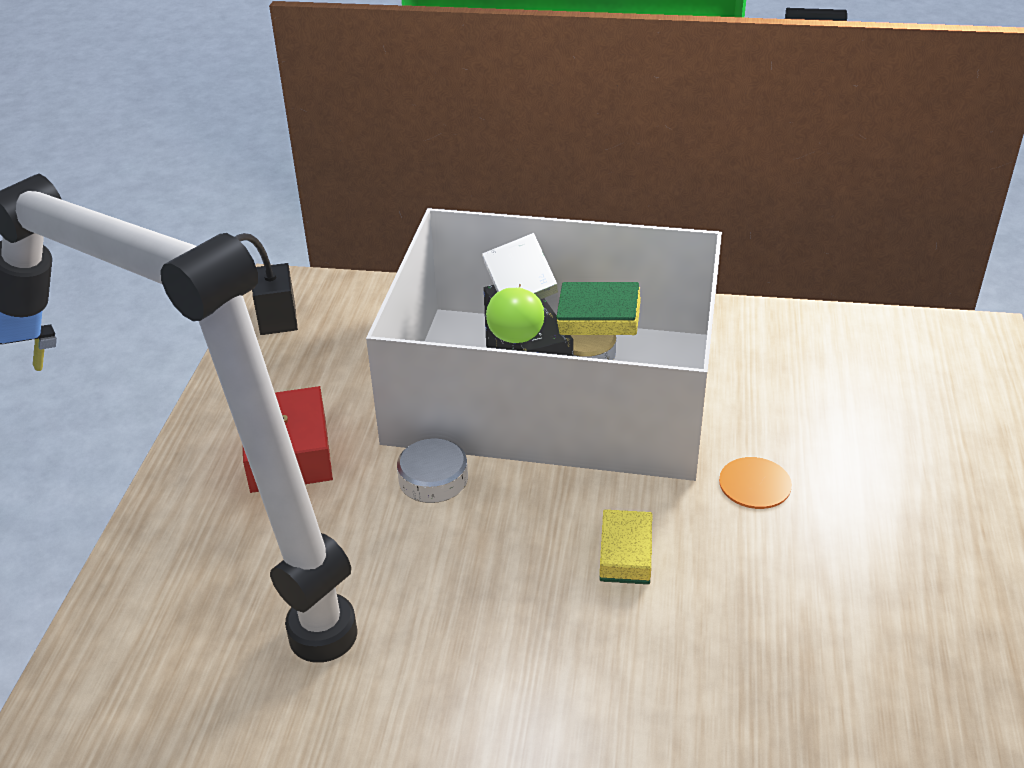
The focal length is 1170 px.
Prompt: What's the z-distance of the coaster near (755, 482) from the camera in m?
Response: about 1.42m

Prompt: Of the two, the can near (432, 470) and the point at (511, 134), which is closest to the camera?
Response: the can near (432, 470)

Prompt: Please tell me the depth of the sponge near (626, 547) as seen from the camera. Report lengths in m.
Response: about 1.31m

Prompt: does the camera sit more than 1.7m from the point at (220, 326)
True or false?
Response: false

